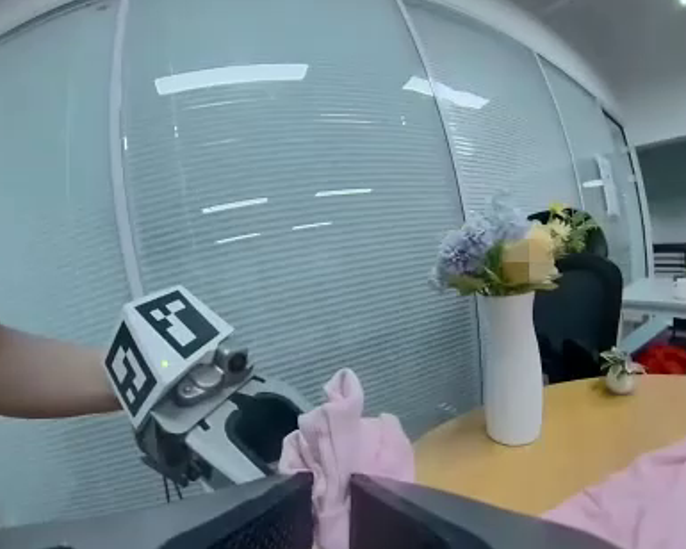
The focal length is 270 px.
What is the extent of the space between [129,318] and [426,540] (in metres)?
0.20

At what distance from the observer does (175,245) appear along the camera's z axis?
0.65m

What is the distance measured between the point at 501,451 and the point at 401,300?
579mm

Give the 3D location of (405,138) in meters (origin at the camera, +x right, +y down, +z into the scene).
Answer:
(0.215, -0.486, 0.933)

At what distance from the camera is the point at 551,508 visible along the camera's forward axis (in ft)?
0.62

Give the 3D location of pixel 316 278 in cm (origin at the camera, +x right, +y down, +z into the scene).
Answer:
(-7.6, 1.2, 77.3)

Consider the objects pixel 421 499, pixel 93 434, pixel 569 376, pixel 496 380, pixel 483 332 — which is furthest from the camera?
pixel 483 332

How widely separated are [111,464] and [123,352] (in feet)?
2.48

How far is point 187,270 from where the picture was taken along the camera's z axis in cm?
65.0

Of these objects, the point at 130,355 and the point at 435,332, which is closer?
the point at 130,355

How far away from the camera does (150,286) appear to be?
609 millimetres

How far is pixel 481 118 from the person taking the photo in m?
1.10

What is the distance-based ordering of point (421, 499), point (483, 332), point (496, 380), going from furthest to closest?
1. point (483, 332)
2. point (496, 380)
3. point (421, 499)

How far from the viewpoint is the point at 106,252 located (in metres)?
0.57

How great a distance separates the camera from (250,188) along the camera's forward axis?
0.73 meters

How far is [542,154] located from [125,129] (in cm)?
177.9

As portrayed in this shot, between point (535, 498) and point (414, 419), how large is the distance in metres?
0.68

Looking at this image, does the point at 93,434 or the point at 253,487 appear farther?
the point at 93,434

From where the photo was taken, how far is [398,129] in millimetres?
926

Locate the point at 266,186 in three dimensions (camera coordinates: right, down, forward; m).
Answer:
(-0.210, -0.252, 0.748)

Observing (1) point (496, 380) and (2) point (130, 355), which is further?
(1) point (496, 380)

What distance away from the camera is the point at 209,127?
704mm

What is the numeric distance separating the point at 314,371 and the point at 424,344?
1.315 ft
